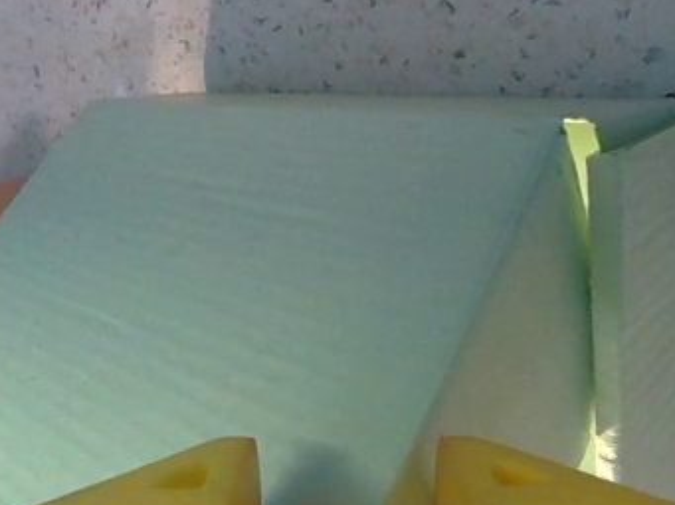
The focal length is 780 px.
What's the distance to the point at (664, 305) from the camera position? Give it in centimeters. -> Roughly 13.2 centimeters from the viewpoint.
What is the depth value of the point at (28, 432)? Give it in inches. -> 5.5 inches.
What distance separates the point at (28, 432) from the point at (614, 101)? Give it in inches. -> Looks like 4.8 inches.
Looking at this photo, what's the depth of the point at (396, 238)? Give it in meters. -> Roughly 0.117 meters.
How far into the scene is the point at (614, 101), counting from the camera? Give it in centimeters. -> Roughly 13.9 centimeters.
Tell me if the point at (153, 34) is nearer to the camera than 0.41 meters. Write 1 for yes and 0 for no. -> 1
